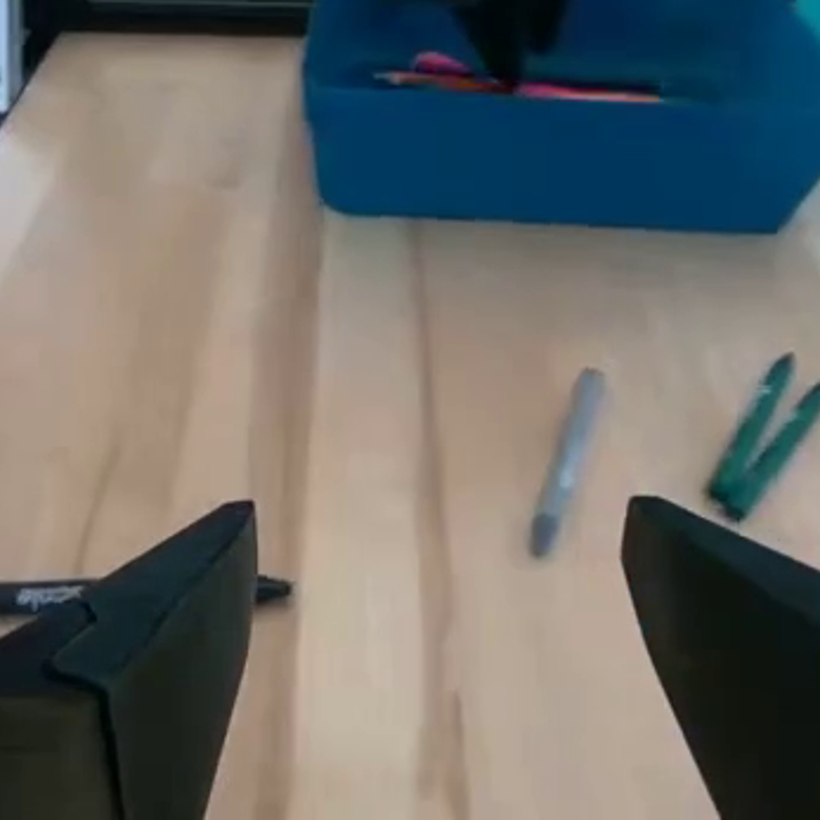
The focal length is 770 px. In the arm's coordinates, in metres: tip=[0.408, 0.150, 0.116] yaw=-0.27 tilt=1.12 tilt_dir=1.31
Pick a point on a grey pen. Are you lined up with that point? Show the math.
Grey pen: pixel (561, 461)
Going straight down, the gripper lands at: (409, 799)
Offset right in the image: about 0.058 m
Offset up in the image: about 0.112 m
Image right, in the arm's axes = (cos(yaw), sin(yaw)) = (cos(-0.27), sin(-0.27)) = (0.964, -0.267)
Image up, in the arm's axes = (-sin(yaw), cos(yaw)) = (0.267, 0.964)
Move = offset right * image right + offset up * image up = 0.058 * (0.964, -0.267) + 0.112 * (0.267, 0.964) = (0.086, 0.092) m
New position = tip + move = (0.408, 0.150) + (0.086, 0.092) = (0.494, 0.242) m
Length of the move = sqrt(0.086^2 + 0.092^2) = 0.126 m
Lined up (within 0.02 m)? 0.126 >= 0.02, so no
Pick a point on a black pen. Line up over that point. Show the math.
Black pen: pixel (10, 601)
Going straight down, the gripper lands at: (409, 799)
Offset right in the image: about -0.118 m
Offset up in the image: about 0.051 m
Image right, in the arm's axes = (cos(yaw), sin(yaw)) = (cos(-0.27), sin(-0.27)) = (0.964, -0.267)
Image up, in the arm's axes = (-sin(yaw), cos(yaw)) = (0.267, 0.964)
Move = offset right * image right + offset up * image up = -0.118 * (0.964, -0.267) + 0.051 * (0.267, 0.964) = (-0.100, 0.081) m
New position = tip + move = (0.408, 0.150) + (-0.100, 0.081) = (0.308, 0.231) m
Length of the move = sqrt((-0.100)^2 + 0.081^2) = 0.129 m
Already lined up (within 0.02 m)? 0.129 >= 0.02, so no
